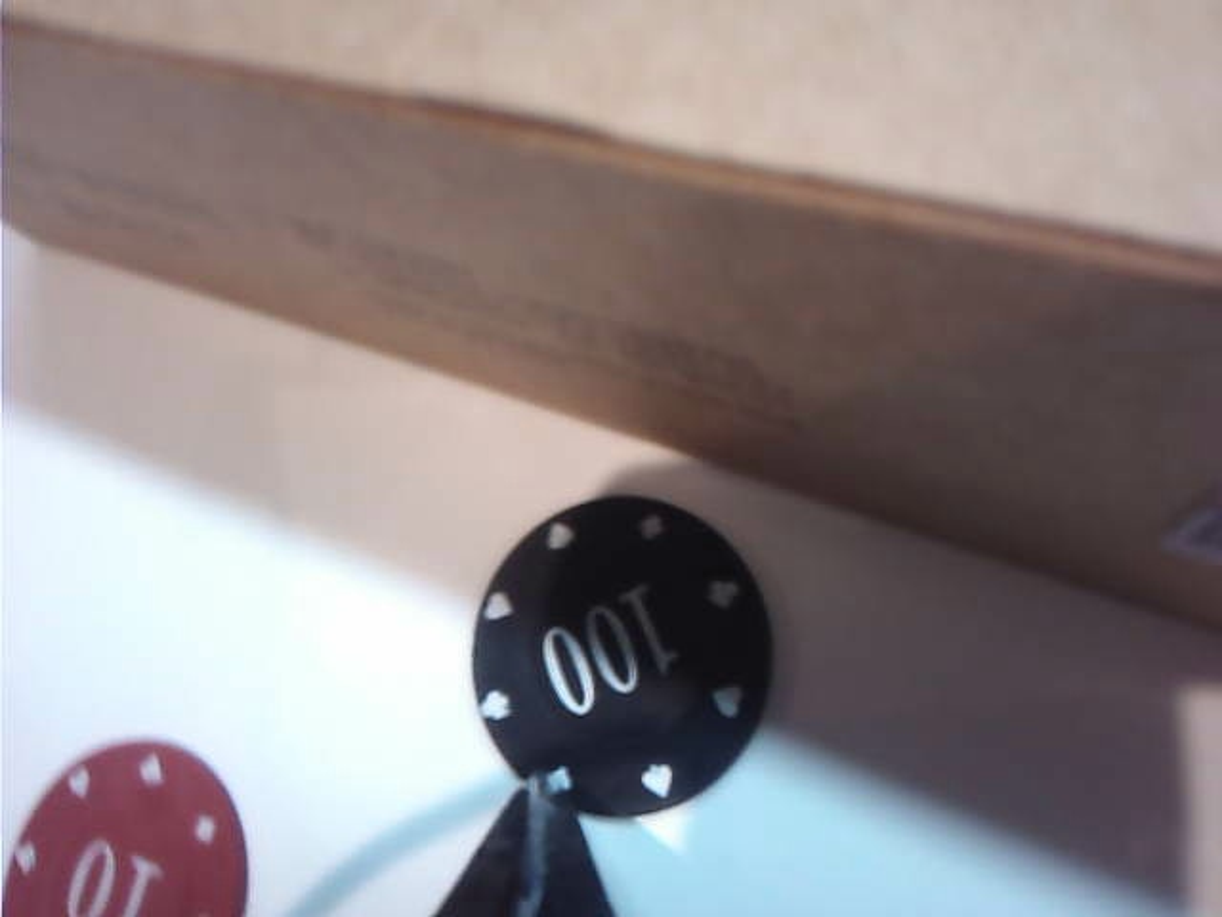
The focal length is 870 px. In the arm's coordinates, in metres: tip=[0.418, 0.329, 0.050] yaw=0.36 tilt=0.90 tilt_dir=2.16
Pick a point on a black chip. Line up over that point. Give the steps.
Black chip: at (621, 656)
Going straight down, the gripper lands at: (569, 790)
Error right in the image ≈ 0.006 m
Error up in the image ≈ 0.015 m
Image right, in the arm's axes = (cos(yaw), sin(yaw)) = (cos(0.36), sin(0.36)) = (0.936, 0.352)
Image up, in the arm's axes = (-sin(yaw), cos(yaw)) = (-0.352, 0.936)
Move = error right × image right + error up × image up = 0.006 × (0.936, 0.352) + 0.015 × (-0.352, 0.936) = (0.000, 0.016) m
New position = tip + move = (0.418, 0.329) + (0.000, 0.016) = (0.418, 0.345) m
Distance to move = √(0.000² + 0.016²) = 0.016 m
Lined up before the move (within 0.02 m)? 0.016 < 0.02, so yes
